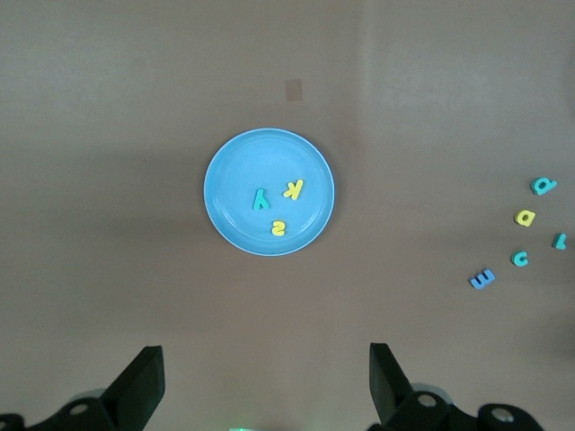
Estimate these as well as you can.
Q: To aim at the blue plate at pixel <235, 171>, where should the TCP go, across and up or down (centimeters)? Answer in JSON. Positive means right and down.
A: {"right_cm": -7.4, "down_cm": -10.2}
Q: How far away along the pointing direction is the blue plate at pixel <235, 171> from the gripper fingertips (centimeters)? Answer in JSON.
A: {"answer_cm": 38.3}
